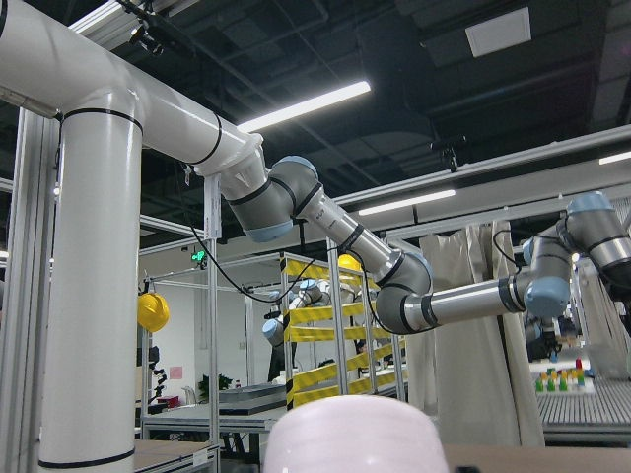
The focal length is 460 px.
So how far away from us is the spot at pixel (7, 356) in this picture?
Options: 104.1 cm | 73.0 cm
73.0 cm
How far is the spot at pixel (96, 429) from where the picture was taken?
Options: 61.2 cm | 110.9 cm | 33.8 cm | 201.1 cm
61.2 cm
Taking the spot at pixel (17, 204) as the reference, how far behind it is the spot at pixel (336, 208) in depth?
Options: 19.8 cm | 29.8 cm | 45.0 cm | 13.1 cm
45.0 cm
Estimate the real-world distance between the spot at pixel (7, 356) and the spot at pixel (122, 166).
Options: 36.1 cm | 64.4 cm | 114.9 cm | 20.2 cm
36.1 cm
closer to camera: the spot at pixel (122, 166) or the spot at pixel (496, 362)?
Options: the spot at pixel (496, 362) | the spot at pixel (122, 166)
the spot at pixel (122, 166)
